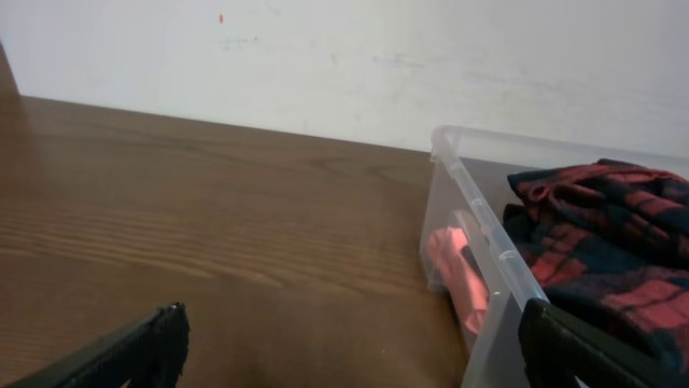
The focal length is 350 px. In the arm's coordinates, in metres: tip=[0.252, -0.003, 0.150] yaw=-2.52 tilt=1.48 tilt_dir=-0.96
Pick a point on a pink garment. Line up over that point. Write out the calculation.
Pink garment: pixel (446, 243)
Going straight down, the gripper lands: below the image
Gap right in the image: about 0.103 m
Gap up in the image: about 0.175 m
Image right, in the arm's axes = (cos(yaw), sin(yaw)) = (cos(-2.52), sin(-2.52)) = (-0.813, -0.582)
Image up, in the arm's axes = (-sin(yaw), cos(yaw)) = (0.582, -0.813)
Move = gap right * image right + gap up * image up = 0.103 * (-0.813, -0.582) + 0.175 * (0.582, -0.813) = (0.018, -0.202) m
Target = tip + move = (0.252, -0.003) + (0.018, -0.202) = (0.270, -0.205) m
Distance to move = sqrt(0.018^2 + (-0.202)^2) = 0.203 m
Lined up before moving (within 0.02 m)? 0.203 >= 0.02, so no
